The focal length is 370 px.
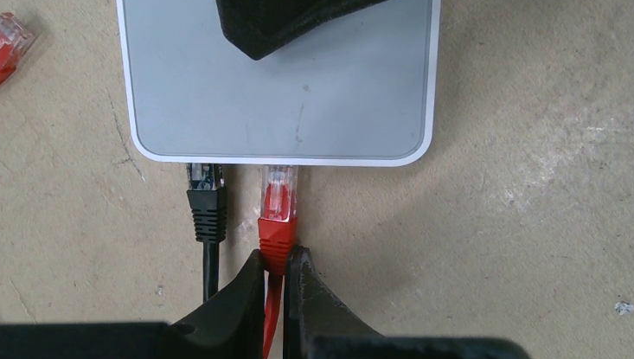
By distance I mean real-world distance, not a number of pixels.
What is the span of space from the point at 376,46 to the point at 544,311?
118mm

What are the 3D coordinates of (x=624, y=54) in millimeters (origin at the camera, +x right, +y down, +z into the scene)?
(97, -40, 121)

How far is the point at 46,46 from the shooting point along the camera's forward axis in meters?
0.15

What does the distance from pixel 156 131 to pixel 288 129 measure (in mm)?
47

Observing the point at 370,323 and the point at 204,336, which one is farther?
the point at 370,323

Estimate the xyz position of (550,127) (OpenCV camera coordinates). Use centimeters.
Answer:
(7.9, -1.8, 12.9)

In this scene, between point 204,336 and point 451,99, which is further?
point 451,99

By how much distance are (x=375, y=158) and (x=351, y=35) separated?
37 mm

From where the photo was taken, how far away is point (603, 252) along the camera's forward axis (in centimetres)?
13.4

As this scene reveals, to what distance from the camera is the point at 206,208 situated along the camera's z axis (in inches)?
5.47

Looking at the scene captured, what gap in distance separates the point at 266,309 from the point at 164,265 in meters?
0.10

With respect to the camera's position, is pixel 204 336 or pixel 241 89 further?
pixel 241 89

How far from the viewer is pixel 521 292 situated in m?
0.14

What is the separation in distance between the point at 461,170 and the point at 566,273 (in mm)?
55

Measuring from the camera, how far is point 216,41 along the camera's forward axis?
0.12 metres

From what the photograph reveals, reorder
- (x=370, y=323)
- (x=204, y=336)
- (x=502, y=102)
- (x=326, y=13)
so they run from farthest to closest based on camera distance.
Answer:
(x=370, y=323) → (x=502, y=102) → (x=326, y=13) → (x=204, y=336)

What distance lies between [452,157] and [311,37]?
0.07 m

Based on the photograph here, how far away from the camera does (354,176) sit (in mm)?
144

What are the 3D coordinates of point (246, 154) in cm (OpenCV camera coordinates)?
(-2.4, -0.8, 12.3)

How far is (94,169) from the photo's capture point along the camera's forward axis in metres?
0.16

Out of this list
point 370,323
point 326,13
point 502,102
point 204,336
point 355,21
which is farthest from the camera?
point 370,323

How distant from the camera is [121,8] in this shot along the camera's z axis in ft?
0.38

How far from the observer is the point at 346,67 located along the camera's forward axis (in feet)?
0.36
